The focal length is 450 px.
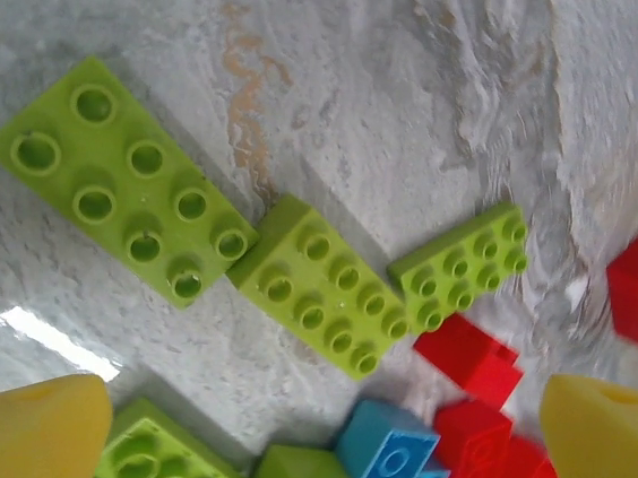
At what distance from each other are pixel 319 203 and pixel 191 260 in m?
0.047

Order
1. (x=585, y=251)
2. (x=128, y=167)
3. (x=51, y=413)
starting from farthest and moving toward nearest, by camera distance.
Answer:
(x=585, y=251), (x=128, y=167), (x=51, y=413)

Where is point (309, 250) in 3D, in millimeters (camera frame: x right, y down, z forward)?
(-3, 3, 130)

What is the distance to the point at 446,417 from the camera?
0.215m

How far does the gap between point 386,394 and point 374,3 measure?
0.156m

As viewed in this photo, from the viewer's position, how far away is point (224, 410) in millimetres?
159

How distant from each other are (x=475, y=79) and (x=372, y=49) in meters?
0.047

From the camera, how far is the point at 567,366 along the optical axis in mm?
269

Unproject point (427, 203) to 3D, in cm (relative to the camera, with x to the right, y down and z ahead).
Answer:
(4.2, -1.4, 17.1)

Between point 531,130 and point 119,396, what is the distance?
0.605ft

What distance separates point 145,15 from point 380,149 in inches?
3.23

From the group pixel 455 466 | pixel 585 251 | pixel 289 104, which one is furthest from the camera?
pixel 585 251

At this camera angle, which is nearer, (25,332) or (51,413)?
(51,413)

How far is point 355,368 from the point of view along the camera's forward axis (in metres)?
0.153

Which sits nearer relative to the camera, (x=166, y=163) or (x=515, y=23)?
(x=166, y=163)

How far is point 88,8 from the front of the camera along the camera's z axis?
0.332ft

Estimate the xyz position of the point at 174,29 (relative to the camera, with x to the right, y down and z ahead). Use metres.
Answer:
(-0.037, -0.053, 0.111)

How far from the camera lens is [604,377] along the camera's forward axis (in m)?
0.300

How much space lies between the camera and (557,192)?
0.678ft

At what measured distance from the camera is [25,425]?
2.72 inches

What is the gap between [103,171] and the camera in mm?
104
